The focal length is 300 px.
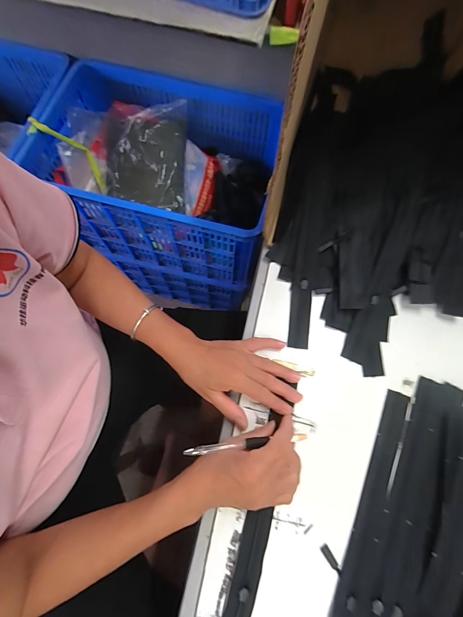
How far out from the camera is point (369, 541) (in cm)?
34.5

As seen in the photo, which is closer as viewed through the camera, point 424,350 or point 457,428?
point 457,428

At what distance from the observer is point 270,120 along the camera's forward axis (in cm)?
81.2

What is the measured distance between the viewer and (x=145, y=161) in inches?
31.57

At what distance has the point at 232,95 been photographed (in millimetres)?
767

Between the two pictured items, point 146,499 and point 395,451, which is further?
point 395,451

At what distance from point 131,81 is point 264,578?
105.9 cm

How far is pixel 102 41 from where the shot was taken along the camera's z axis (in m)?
0.718

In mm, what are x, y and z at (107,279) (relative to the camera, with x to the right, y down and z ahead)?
(-176, -42, 424)

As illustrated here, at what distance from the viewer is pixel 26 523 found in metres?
0.341

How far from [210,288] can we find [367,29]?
0.727 meters

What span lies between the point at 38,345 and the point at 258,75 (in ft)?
2.492

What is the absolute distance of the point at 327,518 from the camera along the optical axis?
0.354m

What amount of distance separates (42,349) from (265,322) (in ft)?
0.980

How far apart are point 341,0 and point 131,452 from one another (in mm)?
1218

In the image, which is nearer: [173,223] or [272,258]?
[272,258]

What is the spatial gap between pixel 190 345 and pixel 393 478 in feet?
1.015

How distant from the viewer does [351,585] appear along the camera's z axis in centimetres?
32.8

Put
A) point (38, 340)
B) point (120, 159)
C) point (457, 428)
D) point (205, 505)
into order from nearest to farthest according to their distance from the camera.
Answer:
point (38, 340)
point (205, 505)
point (457, 428)
point (120, 159)

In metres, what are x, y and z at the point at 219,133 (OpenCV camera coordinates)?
(-0.037, -0.518, 0.882)

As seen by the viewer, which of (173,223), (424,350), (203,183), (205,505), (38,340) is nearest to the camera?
(38,340)

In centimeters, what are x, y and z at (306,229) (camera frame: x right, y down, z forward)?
(12.0, -12.5, 47.2)

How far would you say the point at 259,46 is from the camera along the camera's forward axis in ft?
2.072
